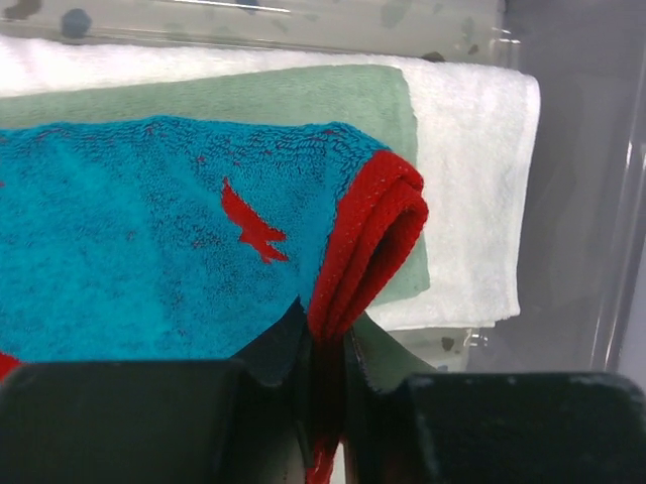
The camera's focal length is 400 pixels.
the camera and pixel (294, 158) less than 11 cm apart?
No
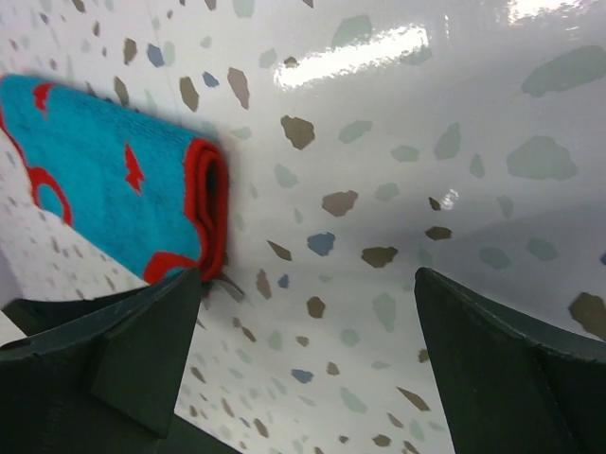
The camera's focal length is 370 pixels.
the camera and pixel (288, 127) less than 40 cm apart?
Yes
